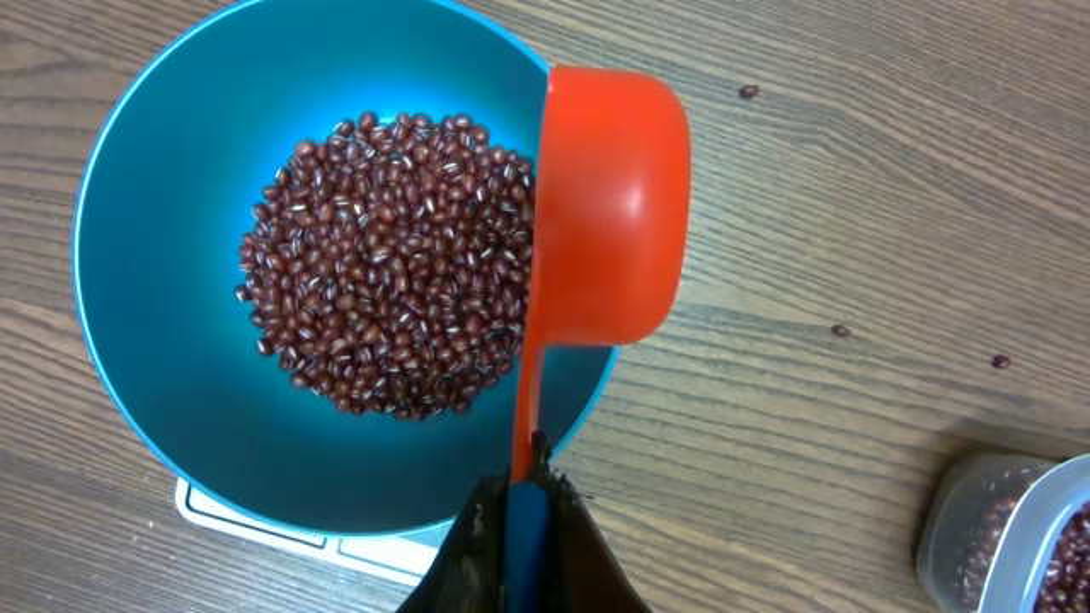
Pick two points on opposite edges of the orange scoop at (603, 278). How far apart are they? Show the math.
Physical size ≈ 2.9 cm
Opposite edges: (531, 272), (677, 286)
Size in pixels = sqrt((677 - 531)^2 + (286 - 272)^2) = 147 px
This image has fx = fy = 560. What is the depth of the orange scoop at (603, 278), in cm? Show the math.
Depth = focal length * physical size / size in pixels = 560 * 2.9 / 147 = 11.0 cm
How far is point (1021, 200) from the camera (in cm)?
27.3
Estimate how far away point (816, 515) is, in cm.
27.8
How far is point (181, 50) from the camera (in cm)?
16.0
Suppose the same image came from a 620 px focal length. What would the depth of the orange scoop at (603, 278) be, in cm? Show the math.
Depth = focal length * physical size / size in pixels = 620 * 2.9 / 147 = 12.2 cm
